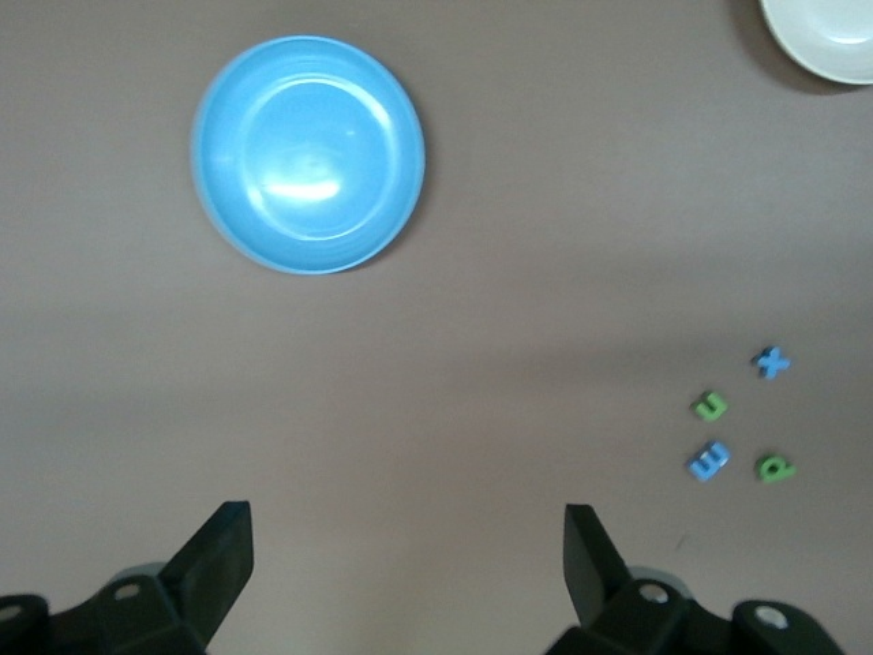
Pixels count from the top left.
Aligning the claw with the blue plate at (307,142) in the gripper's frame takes 10.9cm to the left and 20.4cm up.
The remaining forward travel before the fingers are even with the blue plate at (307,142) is 32.4cm.
